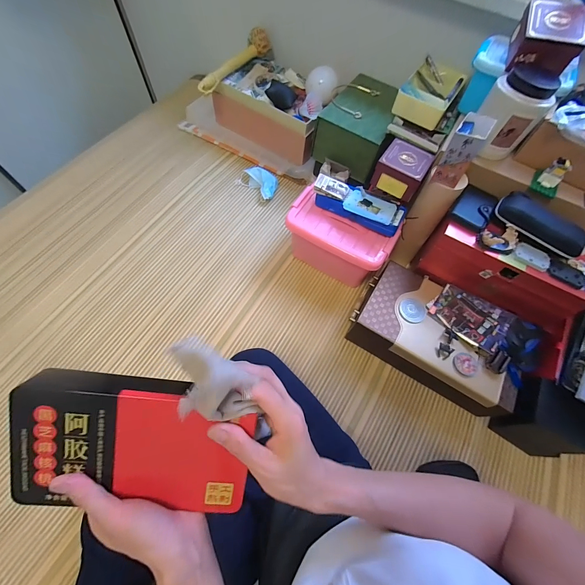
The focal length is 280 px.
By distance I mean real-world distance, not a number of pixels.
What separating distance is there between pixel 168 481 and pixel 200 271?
0.590 meters

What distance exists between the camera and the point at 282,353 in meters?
0.695

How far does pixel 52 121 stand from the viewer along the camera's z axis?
44.74 inches

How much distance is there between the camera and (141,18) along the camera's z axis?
3.657 ft

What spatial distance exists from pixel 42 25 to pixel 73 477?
1.520 metres

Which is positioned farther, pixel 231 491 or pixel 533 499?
pixel 533 499

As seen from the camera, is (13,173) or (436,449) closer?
(436,449)

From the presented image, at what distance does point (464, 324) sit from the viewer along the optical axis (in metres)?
0.612

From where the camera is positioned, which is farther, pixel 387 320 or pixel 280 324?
pixel 280 324

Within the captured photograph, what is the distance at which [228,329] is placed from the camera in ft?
2.306

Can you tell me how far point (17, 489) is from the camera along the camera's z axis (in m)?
0.248

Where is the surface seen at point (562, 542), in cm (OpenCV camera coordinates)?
(22.4, 20.7, 23.6)

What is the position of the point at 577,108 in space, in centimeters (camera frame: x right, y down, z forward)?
(52.1, -33.6, 52.0)

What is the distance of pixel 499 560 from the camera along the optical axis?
26.8 centimetres

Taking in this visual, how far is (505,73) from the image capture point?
55.1cm

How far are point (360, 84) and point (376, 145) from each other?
25.1 centimetres

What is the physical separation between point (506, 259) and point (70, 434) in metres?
0.699

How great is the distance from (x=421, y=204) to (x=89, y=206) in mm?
928

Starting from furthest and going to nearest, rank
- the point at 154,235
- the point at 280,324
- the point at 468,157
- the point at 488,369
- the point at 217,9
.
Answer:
the point at 217,9 → the point at 154,235 → the point at 280,324 → the point at 488,369 → the point at 468,157

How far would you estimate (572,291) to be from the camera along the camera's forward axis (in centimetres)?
52.8

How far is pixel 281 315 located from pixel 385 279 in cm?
27.1

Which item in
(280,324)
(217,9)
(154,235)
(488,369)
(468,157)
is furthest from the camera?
(217,9)

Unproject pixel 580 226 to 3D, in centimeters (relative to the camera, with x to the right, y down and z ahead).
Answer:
(55.2, -12.6, 54.5)
